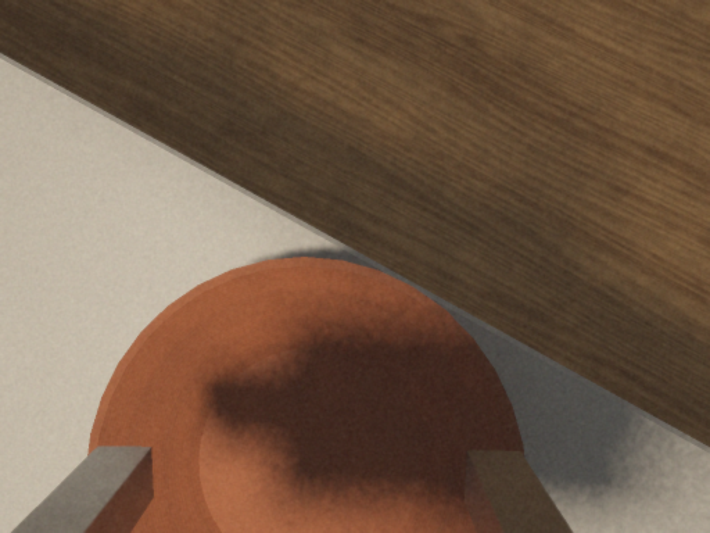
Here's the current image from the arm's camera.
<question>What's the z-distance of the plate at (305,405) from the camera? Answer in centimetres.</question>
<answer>18</answer>
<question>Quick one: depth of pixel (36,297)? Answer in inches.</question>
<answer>8</answer>
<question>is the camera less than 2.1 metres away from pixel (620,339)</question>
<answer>Yes</answer>
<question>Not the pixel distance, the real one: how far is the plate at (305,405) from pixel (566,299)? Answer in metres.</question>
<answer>0.79</answer>
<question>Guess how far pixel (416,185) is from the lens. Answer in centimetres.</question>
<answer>90</answer>
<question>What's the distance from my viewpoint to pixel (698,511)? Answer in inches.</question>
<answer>7</answer>
